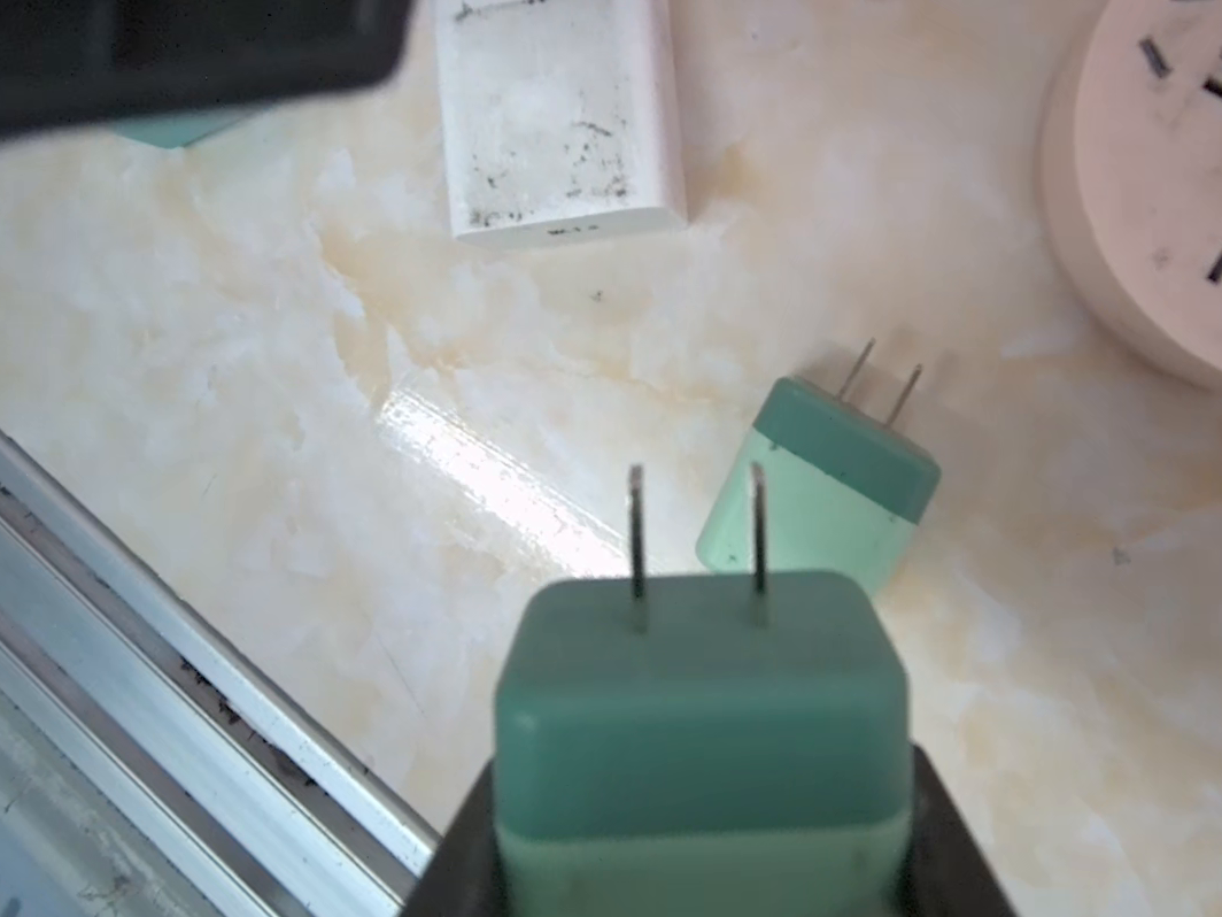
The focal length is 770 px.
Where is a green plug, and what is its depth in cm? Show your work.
Location: (853, 478)
Endpoints: (748, 435), (919, 519)
Size in the image = √((919 − 748)² + (519 − 435)²) = 191 px
Physical size ≈ 4.0 cm
Distance from the camera = focal length × physical size / size in the image = 770 × 4.0 / 191 = 16.1 cm
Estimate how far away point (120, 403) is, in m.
0.235
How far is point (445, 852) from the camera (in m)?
0.077
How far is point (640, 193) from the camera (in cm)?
17.2
